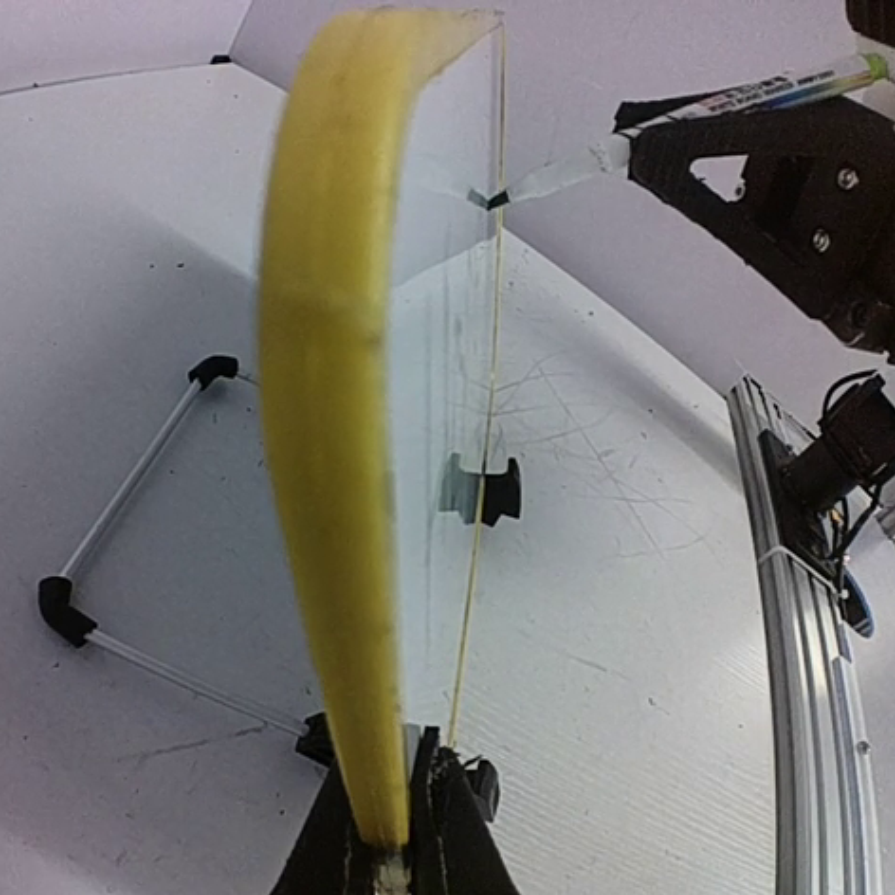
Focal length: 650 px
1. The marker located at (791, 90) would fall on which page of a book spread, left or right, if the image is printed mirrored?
left
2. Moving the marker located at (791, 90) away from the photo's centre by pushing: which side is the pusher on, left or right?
left
